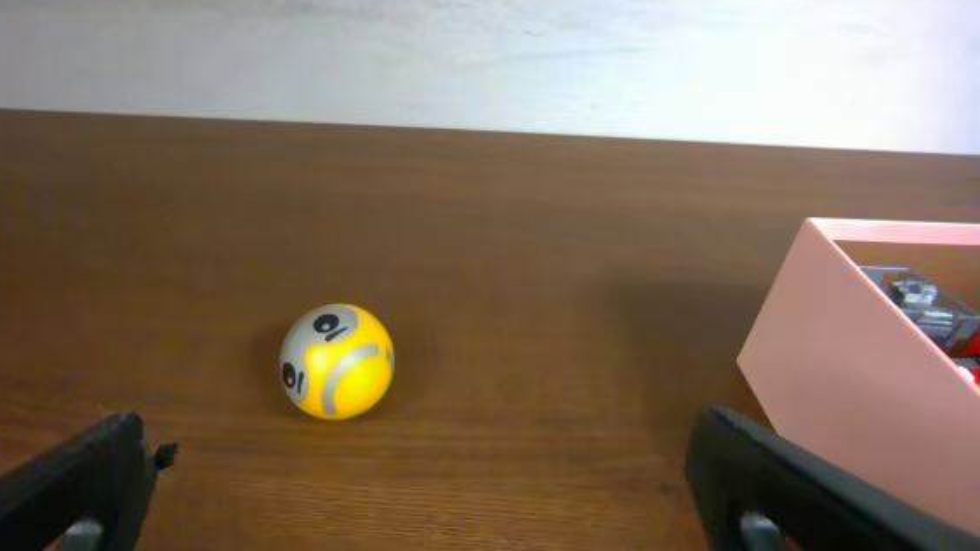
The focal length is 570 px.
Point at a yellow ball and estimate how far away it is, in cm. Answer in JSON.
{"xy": [337, 350], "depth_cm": 26.8}
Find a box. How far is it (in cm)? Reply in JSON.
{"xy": [866, 395], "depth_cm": 23.7}
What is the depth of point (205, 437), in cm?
28.7
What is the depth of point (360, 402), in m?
0.28
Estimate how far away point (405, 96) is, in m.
0.61
